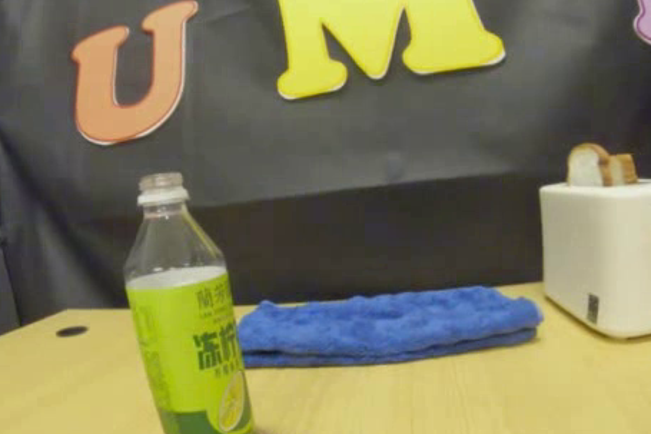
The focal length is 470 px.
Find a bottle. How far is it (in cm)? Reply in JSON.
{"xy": [180, 297], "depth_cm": 25.4}
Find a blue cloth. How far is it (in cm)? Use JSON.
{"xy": [404, 325], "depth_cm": 50.1}
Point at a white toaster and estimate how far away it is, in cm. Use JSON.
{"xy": [620, 229], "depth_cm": 36.1}
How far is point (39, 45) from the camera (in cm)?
94.1
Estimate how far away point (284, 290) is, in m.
0.830
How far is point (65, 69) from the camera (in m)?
0.920
